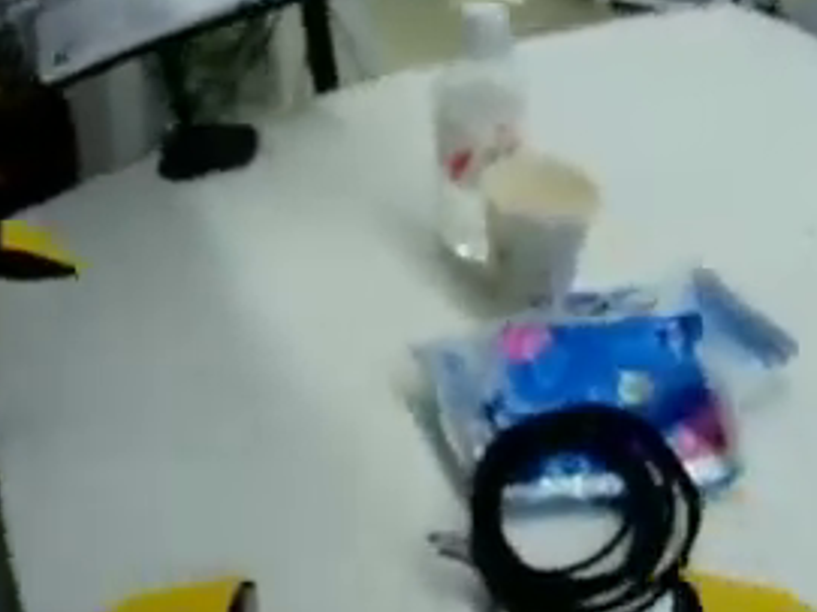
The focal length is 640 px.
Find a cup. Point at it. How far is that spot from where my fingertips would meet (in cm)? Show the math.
Where the fingertips would meet: pixel (501, 557), depth ≈ 12.8 cm
Cup: pixel (544, 203), depth ≈ 39.0 cm
Ahead = object depth − fingertip depth = 39.0 − 12.8 = 26.2 cm
Right of the fingertips ≈ 4.8 cm
Down from the fingertips ≈ -11.3 cm
Distance = √(ahead² + right² + down²) = √(26.2² + 4.8² + (-11.3)²) = 28.9 cm
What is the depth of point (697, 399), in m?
0.309
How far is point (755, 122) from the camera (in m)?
0.619
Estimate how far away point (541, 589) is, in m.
0.256
